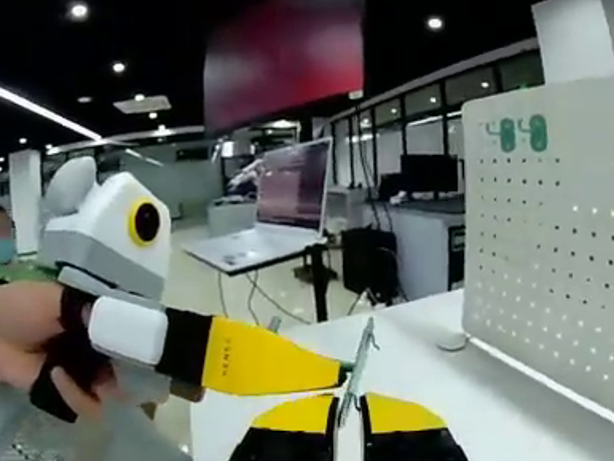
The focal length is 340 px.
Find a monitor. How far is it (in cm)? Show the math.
Location: (295, 171)
Endpoints: (288, 225), (296, 146)
Apparent size = √((296 - 288)² + (225 - 146)²) = 79 px
True size ≈ 21.6 cm
Distance from the camera = focal length · true size / apparent size = 340 · 21.6 / 79 = 93.0 cm
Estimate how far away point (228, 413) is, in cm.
35.2
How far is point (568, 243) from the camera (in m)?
0.323
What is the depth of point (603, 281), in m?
0.282
